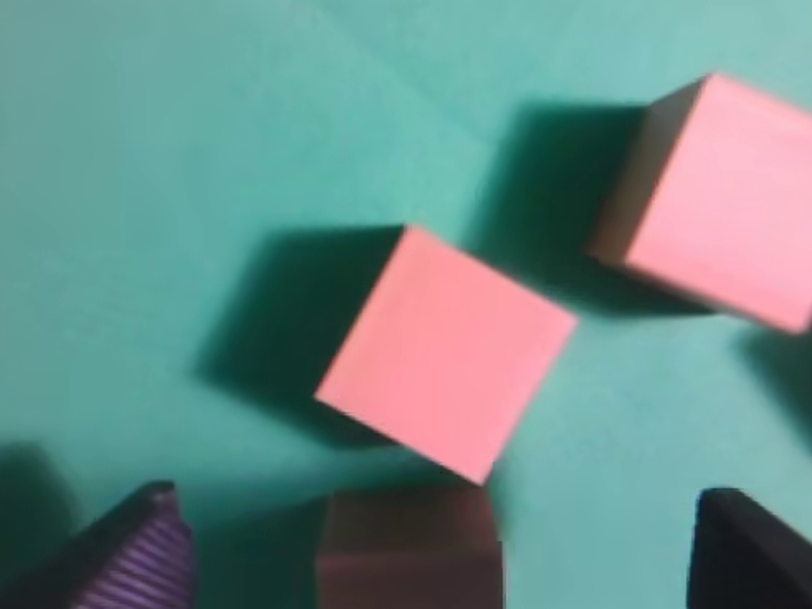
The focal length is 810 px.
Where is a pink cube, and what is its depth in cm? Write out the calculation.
Position in the image: (735, 209)
Endpoints: (695, 298), (781, 103)
Size in the image = √((781 − 695)² + (298 − 103)²) = 213 px
True size ≈ 3.2 cm
Distance from the camera = focal length × true size ÷ size in the image = 810 × 3.2 ÷ 213 = 12.2 cm
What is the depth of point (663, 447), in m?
0.161
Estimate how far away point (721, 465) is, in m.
0.162
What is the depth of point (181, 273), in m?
0.151
